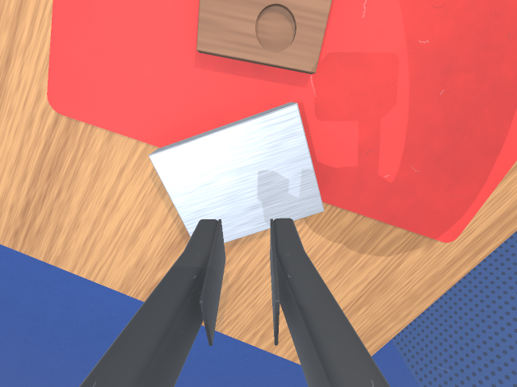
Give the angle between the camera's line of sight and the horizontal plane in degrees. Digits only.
67
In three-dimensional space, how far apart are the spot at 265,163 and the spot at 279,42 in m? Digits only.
0.08
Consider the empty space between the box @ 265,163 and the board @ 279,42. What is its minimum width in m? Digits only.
0.02
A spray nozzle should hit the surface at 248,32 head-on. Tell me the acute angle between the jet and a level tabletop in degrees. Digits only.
90
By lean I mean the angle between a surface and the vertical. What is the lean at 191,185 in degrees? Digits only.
90
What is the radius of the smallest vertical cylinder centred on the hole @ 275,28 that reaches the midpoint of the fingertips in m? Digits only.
0.09
